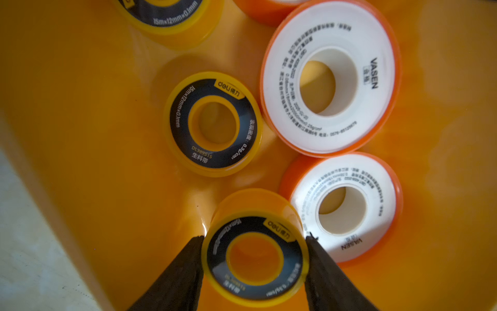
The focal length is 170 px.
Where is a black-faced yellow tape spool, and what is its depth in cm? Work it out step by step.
Location: (214, 160)
Opposite edges: (164, 124), (261, 124)
Size in pixels = 261 - 164 = 97 px
True size: about 5.1 cm
Distance from the camera = focal length * true size / size in pixels = 170 * 5.1 / 97 = 8.9 cm
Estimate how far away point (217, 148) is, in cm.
9.7
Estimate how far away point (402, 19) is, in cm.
9.0
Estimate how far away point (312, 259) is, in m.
0.079
